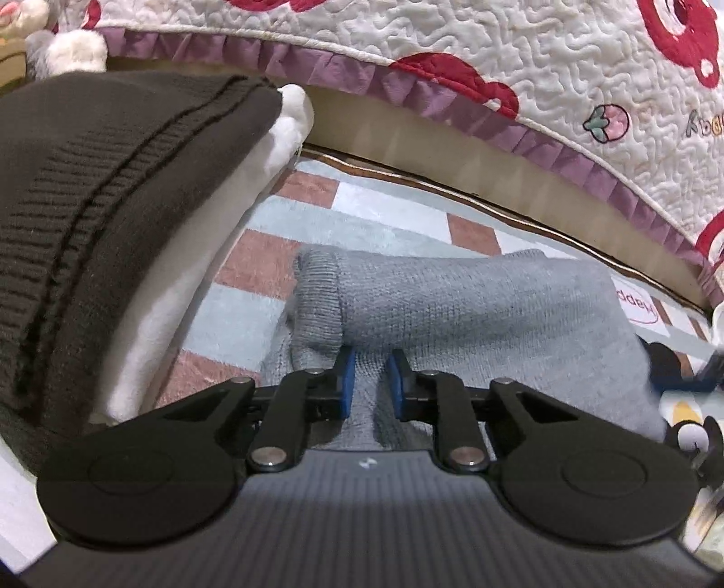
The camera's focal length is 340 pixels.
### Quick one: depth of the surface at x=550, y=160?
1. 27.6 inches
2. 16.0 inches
2

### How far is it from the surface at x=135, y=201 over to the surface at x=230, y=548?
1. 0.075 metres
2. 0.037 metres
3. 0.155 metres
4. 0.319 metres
3

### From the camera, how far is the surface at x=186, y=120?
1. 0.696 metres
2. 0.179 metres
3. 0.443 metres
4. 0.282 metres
2

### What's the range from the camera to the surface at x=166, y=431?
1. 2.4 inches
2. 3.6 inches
1

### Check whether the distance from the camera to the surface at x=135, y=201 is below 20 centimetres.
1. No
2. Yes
2

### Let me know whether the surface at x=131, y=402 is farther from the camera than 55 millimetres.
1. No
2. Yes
2

